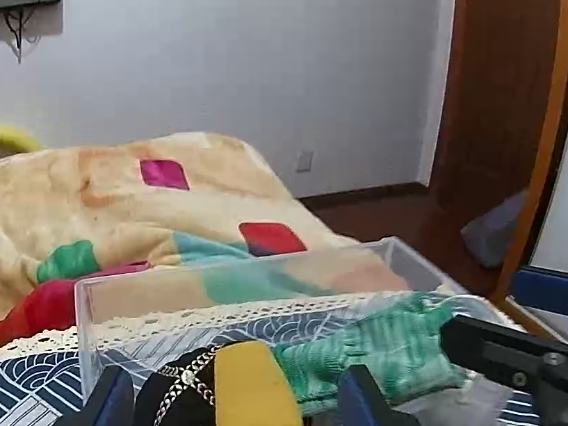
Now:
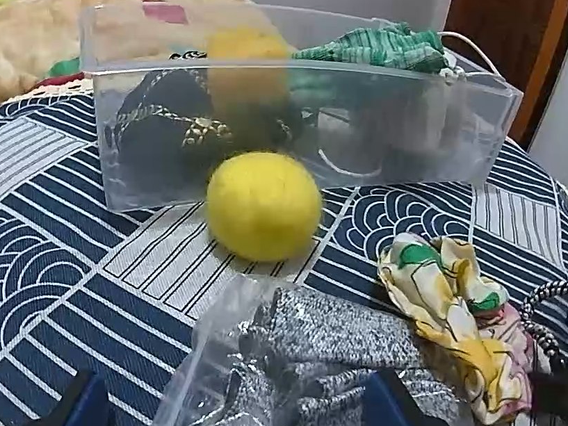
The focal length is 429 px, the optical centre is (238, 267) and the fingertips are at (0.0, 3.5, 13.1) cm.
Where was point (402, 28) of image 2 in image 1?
[417, 293]
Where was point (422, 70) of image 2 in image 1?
[435, 392]
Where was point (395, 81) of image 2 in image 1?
[406, 418]
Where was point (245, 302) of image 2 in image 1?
out of view
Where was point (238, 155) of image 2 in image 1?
out of view
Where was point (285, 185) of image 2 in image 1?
out of view
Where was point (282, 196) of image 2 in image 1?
out of view
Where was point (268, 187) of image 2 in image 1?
out of view
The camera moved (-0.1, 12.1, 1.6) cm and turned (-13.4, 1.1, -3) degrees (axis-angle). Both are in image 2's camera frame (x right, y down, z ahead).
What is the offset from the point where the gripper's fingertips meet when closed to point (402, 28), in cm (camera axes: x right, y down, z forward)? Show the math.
Same point in image 1: (417, 293)
Lens distortion: too large to triangulate
Depth by eye ≈ 22.7 cm
Right of the camera ≈ 10.4 cm
Down from the camera ≈ -15.2 cm
From the fingertips = (right, down, depth) - fingertips = (10.4, -15.2, 22.7) - (0.0, 3.5, 13.1) = (10.4, -18.7, 9.6) cm
Between the fingers? no
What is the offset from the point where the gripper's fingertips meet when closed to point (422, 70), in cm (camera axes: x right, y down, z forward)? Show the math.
Same point in image 1: (435, 392)
Lens distortion: too large to triangulate
Depth by eye ≈ 18.8 cm
Right of the camera ≈ 9.4 cm
Down from the camera ≈ -10.1 cm
From the fingertips = (right, down, depth) - fingertips = (9.4, -10.1, 18.8) - (0.0, 3.5, 13.1) = (9.4, -13.6, 5.7) cm
Between the fingers? no
